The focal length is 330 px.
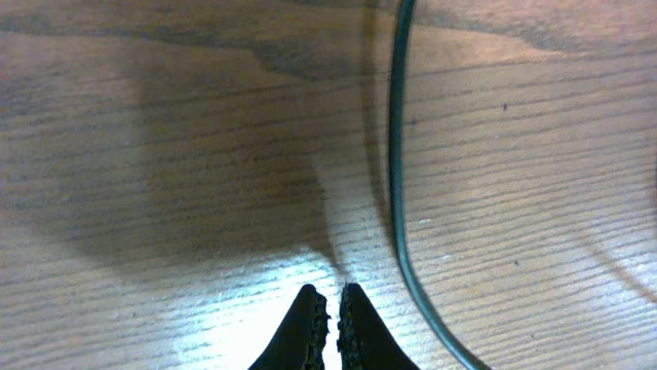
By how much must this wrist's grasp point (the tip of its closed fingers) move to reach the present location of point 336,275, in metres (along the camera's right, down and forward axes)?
(0.003, -0.002, 0.022)

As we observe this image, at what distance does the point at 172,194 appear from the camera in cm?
10.1

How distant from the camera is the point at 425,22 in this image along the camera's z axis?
4.25 inches

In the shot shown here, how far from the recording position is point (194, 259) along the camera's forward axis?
106 millimetres

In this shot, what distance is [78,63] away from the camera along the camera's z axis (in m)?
0.090

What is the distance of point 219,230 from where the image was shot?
0.106 meters

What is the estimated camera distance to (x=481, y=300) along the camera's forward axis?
13.2 cm

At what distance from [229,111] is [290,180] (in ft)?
0.092

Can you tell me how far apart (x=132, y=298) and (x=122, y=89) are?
0.209 feet

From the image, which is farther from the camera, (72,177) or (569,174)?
(569,174)

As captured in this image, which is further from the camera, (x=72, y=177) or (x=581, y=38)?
(x=581, y=38)

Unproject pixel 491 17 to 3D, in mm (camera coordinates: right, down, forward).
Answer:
(54, -57, 112)

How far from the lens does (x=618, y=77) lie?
0.417ft

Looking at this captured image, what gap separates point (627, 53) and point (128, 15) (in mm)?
173

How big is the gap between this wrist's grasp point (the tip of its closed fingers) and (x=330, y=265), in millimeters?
22

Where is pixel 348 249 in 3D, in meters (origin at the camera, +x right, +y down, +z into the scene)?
(0.006, 0.022, 0.117)

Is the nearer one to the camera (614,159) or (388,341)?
(388,341)

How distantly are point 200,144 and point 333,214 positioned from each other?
0.156ft

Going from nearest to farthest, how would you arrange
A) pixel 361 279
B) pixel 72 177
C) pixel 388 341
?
1. pixel 388 341
2. pixel 72 177
3. pixel 361 279

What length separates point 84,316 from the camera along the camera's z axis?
10.2 cm

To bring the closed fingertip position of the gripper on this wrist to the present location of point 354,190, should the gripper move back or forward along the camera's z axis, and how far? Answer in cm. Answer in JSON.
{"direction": "forward", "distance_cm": 1.8}

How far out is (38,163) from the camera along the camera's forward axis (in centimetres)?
9.3

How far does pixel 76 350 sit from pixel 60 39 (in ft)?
0.304

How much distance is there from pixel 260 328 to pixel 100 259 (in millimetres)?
55

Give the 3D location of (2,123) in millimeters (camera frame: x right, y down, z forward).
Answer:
(-89, -17, 89)

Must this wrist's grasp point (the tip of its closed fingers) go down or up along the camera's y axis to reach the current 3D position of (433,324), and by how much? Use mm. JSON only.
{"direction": "down", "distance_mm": 20}

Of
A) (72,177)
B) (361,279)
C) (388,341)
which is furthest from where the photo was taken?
(361,279)
